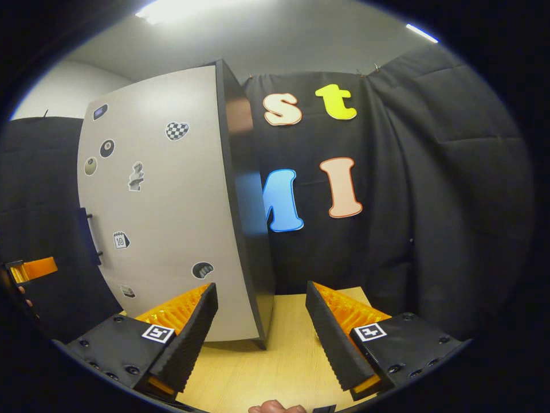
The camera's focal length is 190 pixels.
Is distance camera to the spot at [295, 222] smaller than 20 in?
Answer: no
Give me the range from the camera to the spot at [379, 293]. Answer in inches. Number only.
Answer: 30.5
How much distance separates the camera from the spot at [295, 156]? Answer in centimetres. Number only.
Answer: 83.7
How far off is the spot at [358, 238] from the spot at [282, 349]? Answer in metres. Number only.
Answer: 0.662
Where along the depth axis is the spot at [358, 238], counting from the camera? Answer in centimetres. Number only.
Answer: 83.7
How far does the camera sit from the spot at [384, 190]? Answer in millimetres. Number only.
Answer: 775
